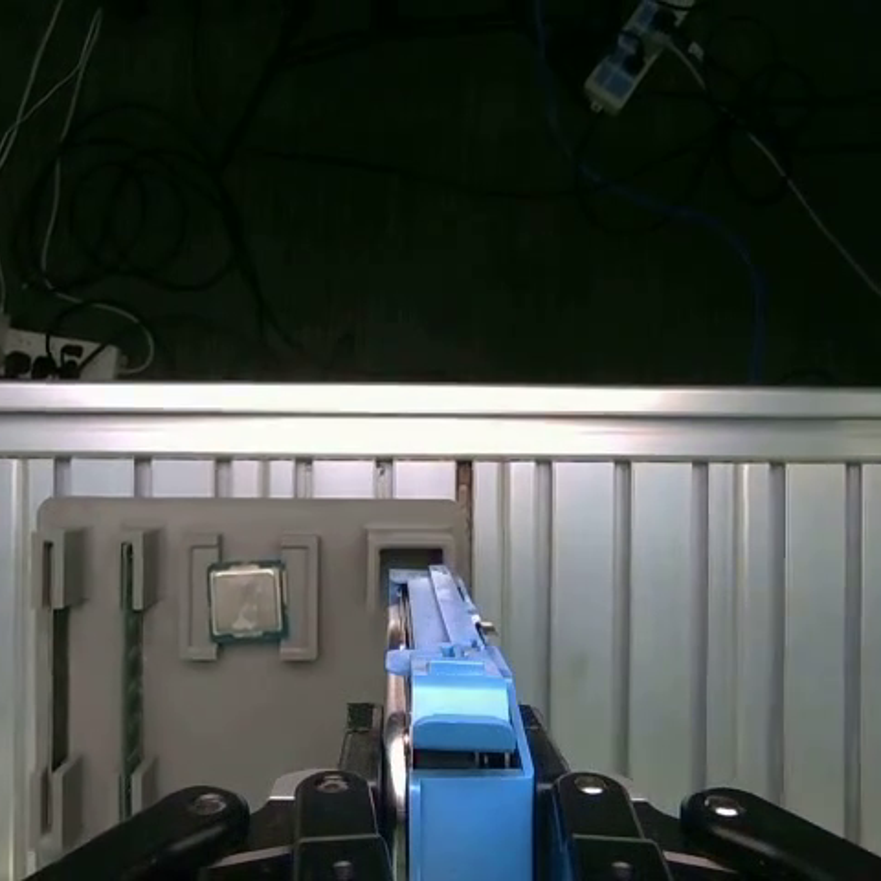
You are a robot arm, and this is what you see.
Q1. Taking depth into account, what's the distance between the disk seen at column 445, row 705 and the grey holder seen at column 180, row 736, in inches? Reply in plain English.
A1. Straight-line distance, the disk seen at column 445, row 705 to the grey holder seen at column 180, row 736: 10.5 inches.

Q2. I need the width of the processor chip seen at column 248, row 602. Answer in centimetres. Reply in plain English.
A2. The processor chip seen at column 248, row 602 has a width of 3.6 centimetres.

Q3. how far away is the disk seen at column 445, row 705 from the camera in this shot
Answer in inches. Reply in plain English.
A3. The camera is separated from the disk seen at column 445, row 705 by 5.1 inches.

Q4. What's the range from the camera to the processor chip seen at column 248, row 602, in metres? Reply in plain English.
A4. The distance from the camera to the processor chip seen at column 248, row 602 is 0.339 metres.

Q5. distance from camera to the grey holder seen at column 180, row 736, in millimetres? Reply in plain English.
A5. Along the camera's viewing axis, the grey holder seen at column 180, row 736 is 350 millimetres out.

